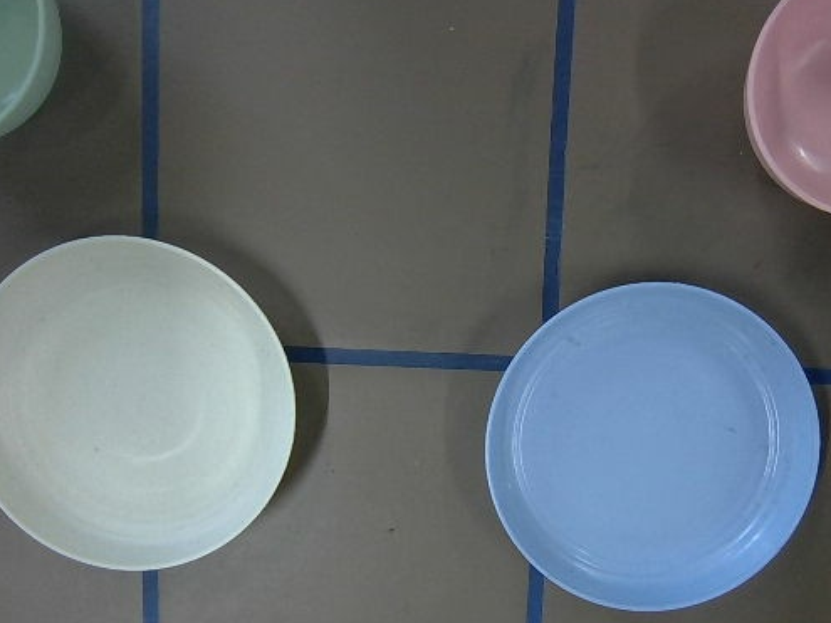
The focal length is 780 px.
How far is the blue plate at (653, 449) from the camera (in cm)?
46.7
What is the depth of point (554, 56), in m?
0.463
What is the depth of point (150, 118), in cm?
46.7
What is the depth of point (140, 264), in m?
0.456
